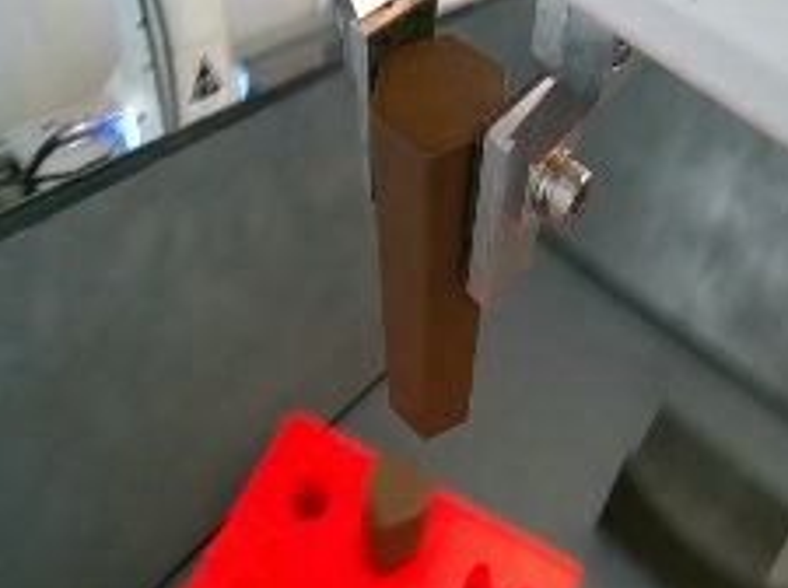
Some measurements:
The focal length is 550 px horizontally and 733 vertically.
Before the grasp: does the stubby dark brown block at pixel column 401, row 491 fit within a 2 cm grip aperture? Reply YES or NO.
NO.
What distance is the stubby dark brown block at pixel column 401, row 491 from the camera at? Give it in centimeters. Round it.
34 cm.
